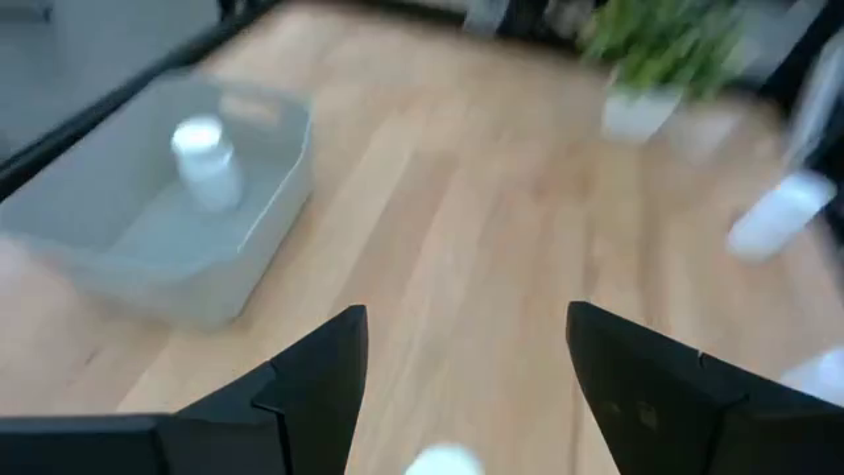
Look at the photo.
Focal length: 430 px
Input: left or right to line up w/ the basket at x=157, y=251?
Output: left
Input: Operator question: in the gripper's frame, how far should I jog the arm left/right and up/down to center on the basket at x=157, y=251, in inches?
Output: 8.9in left and 2.7in down
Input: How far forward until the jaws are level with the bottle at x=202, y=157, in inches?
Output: 9.2in
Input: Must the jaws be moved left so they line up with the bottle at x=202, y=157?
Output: yep
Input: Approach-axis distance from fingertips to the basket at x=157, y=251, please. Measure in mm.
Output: 220mm
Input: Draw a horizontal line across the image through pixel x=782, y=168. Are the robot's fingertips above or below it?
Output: below
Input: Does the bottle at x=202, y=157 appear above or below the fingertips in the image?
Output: above
